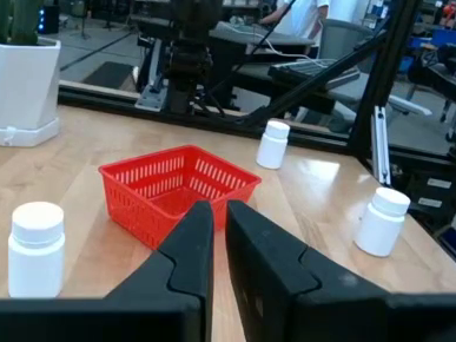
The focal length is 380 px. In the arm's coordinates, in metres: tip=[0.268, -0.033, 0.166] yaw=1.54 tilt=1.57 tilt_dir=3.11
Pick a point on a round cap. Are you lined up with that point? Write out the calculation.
Round cap: pixel (38, 216)
Spot straight below the gripper: below the picture
Gap right in the picture ≈ -0.098 m
Gap up in the picture ≈ 0.147 m
Picture right, in the arm's axes = (cos(yaw), sin(yaw)) = (cos(1.54), sin(1.54)) = (0.031, 1.000)
Picture up, in the arm's axes = (-sin(yaw), cos(yaw)) = (-1.000, 0.031)
Move = gap right × picture right + gap up × picture up = -0.098 × (0.031, 1.000) + 0.147 × (-1.000, 0.031) = (-0.150, -0.093) m
Goal = tip + move = (0.268, -0.033) + (-0.150, -0.093) = (0.118, -0.126) m
Length of the move = √((-0.150)² + (-0.093)²) = 0.176 m
Lined up (within 0.02 m)? 0.176 ≥ 0.02, so no
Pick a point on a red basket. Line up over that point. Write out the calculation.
Red basket: pixel (158, 182)
Spot straight below the gripper: below the picture
Gap right in the picture ≈ -0.012 m
Gap up in the picture ≈ 0.328 m
Picture right, in the arm's axes = (cos(yaw), sin(yaw)) = (cos(1.54), sin(1.54)) = (0.031, 1.000)
Picture up, in the arm's axes = (-sin(yaw), cos(yaw)) = (-1.000, 0.031)
Move = gap right × picture right + gap up × picture up = -0.012 × (0.031, 1.000) + 0.328 × (-1.000, 0.031) = (-0.328, -0.002) m
Goal = tip + move = (0.268, -0.033) + (-0.328, -0.002) = (-0.060, -0.035) m
Length of the move = √((-0.328)² + (-0.002)²) = 0.328 m
Lined up before moving (within 0.02 m)? 0.328 ≥ 0.02, so no
